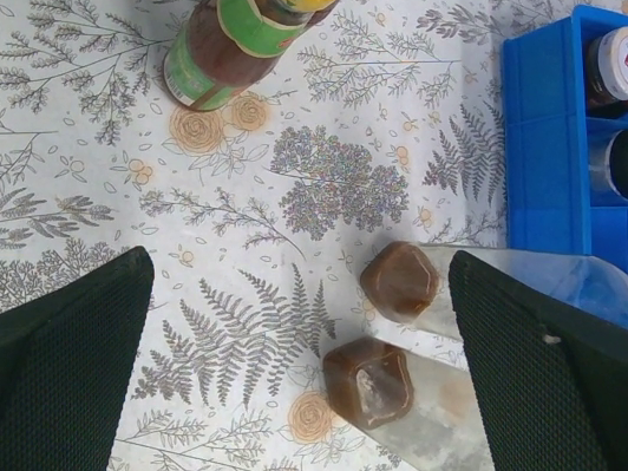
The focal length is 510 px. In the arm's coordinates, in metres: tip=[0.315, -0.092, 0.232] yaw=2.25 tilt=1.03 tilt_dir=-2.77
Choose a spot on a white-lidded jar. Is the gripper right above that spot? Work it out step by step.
White-lidded jar: pixel (617, 57)
Spot straight below the gripper: (158, 245)
Error right in the picture ≈ 0.345 m
Error up in the picture ≈ 0.156 m
Picture right, in the arm's axes = (cos(yaw), sin(yaw)) = (cos(2.25), sin(2.25)) = (-0.628, 0.778)
Picture up, in the arm's axes = (-sin(yaw), cos(yaw)) = (-0.778, -0.628)
Move = error right · picture right + error up · picture up = 0.345 · (-0.628, 0.778) + 0.156 · (-0.778, -0.628) = (-0.338, 0.170) m
Target = tip + move = (0.315, -0.092) + (-0.338, 0.170) = (-0.023, 0.078) m
Distance to move = √((-0.338)² + 0.170²) = 0.378 m
Lined up (within 0.02 m)? 0.378 ≥ 0.02, so no
